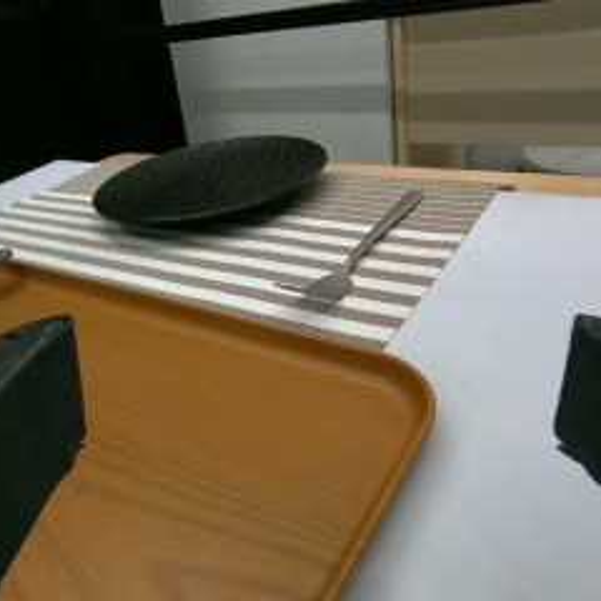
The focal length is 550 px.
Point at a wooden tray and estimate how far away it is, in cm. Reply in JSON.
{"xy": [221, 499], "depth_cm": 20.0}
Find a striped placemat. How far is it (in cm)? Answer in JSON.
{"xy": [216, 264], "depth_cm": 37.3}
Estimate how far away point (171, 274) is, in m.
0.37
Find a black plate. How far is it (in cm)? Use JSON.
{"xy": [216, 179], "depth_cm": 50.8}
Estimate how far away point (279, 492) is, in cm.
20.0
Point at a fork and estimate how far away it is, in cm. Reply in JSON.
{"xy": [331, 286], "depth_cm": 32.0}
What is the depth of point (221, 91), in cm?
168.2
